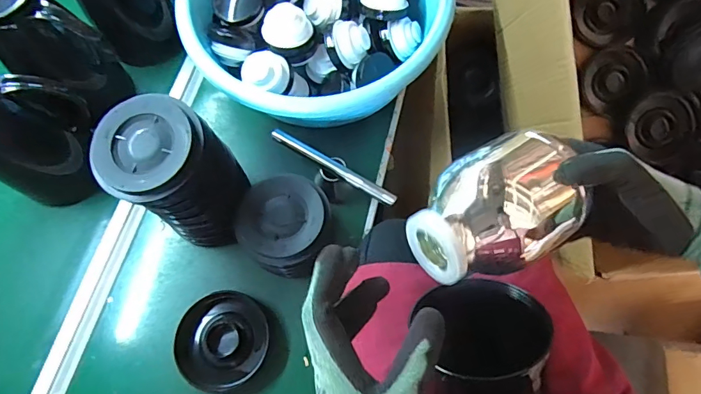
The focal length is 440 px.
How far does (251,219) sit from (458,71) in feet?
1.64

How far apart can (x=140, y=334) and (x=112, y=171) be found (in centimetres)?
24.8

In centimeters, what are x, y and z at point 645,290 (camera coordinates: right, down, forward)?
(44.7, 14.1, 66.4)

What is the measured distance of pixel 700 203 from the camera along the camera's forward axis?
33.0cm

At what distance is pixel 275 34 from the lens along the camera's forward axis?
630mm

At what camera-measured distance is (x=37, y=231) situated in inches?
28.49

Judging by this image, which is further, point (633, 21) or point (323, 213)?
point (633, 21)

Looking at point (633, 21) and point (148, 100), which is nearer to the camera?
point (148, 100)

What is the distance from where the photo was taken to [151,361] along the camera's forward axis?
57.5 centimetres

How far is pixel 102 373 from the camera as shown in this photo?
0.58 m

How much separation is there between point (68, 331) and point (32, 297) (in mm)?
154

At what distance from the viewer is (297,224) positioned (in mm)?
560

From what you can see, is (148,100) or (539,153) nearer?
(539,153)

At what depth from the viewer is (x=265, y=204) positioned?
22.70 inches

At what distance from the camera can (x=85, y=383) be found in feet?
1.89

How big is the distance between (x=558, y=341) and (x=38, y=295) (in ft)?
2.48

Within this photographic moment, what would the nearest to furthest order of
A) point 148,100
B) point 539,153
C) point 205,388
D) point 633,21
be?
1. point 539,153
2. point 148,100
3. point 205,388
4. point 633,21

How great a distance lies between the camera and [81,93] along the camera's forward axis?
57.5 cm

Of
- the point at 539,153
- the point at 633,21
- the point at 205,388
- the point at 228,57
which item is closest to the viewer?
the point at 539,153

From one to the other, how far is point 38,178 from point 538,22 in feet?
2.24

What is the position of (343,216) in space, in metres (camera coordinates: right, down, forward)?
(-0.011, 0.029, 0.649)

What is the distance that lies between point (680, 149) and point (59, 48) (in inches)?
39.65

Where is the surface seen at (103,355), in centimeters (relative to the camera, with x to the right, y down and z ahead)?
(-33.1, 21.4, 59.0)
